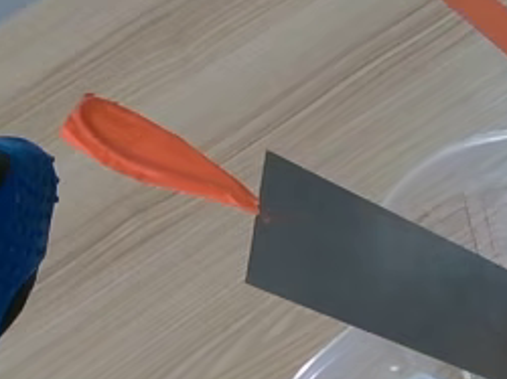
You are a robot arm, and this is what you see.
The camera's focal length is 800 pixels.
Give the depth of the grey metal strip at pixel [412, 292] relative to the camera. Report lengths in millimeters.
252 mm.
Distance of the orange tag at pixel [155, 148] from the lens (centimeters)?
22 cm.
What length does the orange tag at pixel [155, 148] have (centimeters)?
6 cm.
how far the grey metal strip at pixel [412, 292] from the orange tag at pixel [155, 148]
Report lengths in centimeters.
9 cm.
